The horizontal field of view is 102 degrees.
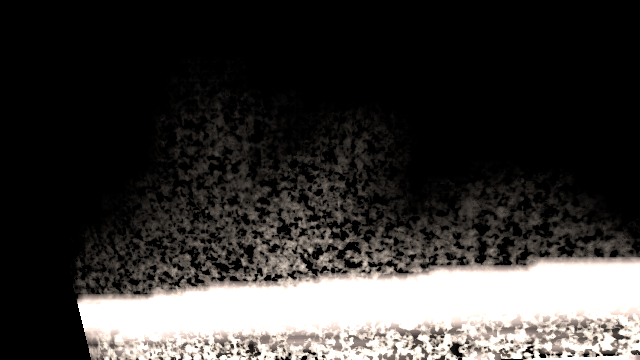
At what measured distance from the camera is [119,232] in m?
1.703

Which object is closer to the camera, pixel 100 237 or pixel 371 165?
pixel 371 165

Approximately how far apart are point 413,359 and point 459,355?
0.268 metres

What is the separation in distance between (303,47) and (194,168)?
37.58 inches

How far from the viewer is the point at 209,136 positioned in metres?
1.558

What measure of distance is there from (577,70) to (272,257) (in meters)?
1.908

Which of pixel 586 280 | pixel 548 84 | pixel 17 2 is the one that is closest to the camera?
pixel 548 84

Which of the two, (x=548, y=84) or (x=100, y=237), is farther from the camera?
(x=100, y=237)

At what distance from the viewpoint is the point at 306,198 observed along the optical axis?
1540 millimetres

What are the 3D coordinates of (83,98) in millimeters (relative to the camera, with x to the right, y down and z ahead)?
(-1461, -503, 1616)

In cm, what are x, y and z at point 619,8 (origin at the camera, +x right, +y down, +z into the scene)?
(144.1, -82.5, 125.9)

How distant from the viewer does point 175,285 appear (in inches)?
67.16

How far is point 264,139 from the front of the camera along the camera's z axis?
1524mm

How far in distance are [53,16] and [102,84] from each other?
489mm

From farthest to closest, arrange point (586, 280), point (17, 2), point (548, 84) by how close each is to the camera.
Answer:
point (17, 2), point (586, 280), point (548, 84)

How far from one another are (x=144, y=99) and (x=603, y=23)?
97.25 inches

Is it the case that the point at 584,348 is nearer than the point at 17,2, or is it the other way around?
the point at 584,348

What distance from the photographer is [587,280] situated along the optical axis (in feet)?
4.680

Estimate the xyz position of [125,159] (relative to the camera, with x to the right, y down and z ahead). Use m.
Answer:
(-1.216, -0.128, 1.635)

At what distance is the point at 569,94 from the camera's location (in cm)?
132.7

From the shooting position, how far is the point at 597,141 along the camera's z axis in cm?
133.9

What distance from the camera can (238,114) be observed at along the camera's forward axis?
1523 mm

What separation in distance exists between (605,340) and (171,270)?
2580mm
